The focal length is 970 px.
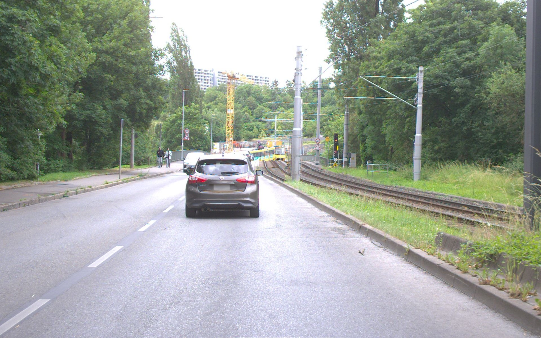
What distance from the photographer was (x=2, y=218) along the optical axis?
23126 millimetres

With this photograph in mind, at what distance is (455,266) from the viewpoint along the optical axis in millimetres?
12277

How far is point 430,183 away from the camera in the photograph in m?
56.3

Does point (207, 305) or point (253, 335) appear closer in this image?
point (253, 335)

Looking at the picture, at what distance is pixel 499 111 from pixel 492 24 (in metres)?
7.04

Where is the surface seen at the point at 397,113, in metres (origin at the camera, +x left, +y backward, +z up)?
(-10.31, -77.37, 4.15)

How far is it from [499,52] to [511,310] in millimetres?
51824

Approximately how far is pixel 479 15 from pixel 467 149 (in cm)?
908

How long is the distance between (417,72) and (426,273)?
5137cm

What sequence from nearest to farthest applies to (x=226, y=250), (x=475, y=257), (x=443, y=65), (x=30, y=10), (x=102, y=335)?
1. (x=102, y=335)
2. (x=475, y=257)
3. (x=226, y=250)
4. (x=30, y=10)
5. (x=443, y=65)

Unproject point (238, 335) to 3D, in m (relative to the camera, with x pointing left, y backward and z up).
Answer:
(0.26, -8.31, -1.46)

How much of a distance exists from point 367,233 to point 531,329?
34.8 feet

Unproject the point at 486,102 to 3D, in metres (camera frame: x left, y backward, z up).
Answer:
(-13.51, -59.96, 3.89)

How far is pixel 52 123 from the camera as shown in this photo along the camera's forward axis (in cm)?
4085

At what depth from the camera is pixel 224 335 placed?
834 centimetres

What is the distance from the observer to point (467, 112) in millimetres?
60767

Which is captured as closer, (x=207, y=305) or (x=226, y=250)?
(x=207, y=305)

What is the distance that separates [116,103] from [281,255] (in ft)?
140

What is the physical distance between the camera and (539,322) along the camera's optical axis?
27.5ft

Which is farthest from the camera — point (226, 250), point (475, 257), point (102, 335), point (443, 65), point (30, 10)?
point (443, 65)

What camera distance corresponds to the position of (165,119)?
203ft

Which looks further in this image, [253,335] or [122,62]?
[122,62]

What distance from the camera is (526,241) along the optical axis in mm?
11354
